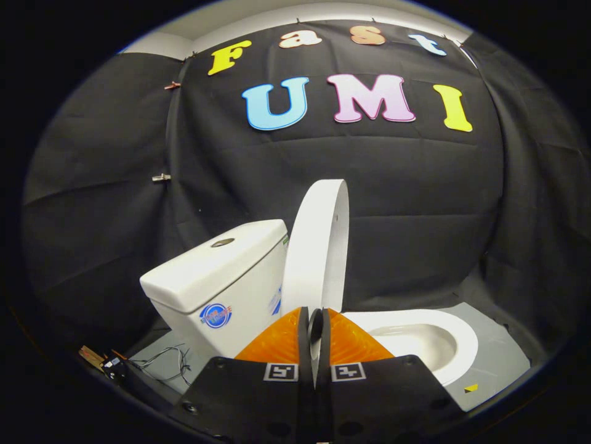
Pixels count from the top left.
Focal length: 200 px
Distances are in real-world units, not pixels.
Point column 202, row 95 from point column 380, row 108, distance?
I get 91.8 centimetres.
How far is it from point column 484, row 195 over to point column 299, row 143?
approx 92.6 centimetres
What is the Euclidean distance between point column 250, row 311 and point column 327, row 152?
It's about 72.8 centimetres.
If I'm looking through this camera, how far away is point column 484, row 195?
I'd estimate 64.6 centimetres.
Find the distance between point column 250, row 311 and the camera.
Somewhere near 26.9 centimetres.
